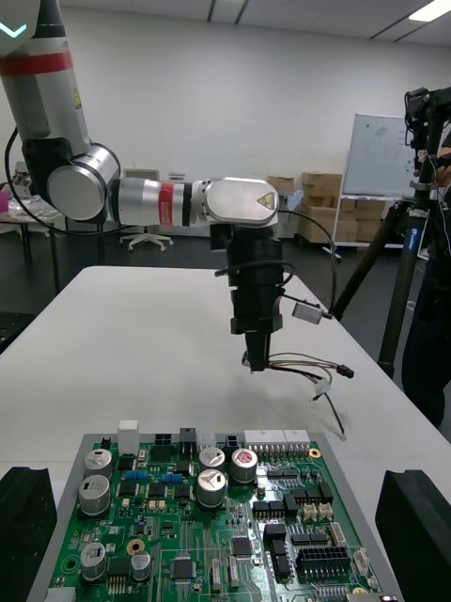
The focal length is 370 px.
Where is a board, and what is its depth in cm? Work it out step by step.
Location: (168, 530)
Opposite edges: (69, 521), (351, 521)
Apparent size = 351 - 69 = 282 px
True size ≈ 17.1 cm
Depth = focal length × true size / apparent size = 370 × 17.1 / 282 = 22.4 cm
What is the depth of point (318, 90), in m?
5.068
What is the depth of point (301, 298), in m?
1.076
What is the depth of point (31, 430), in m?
0.482
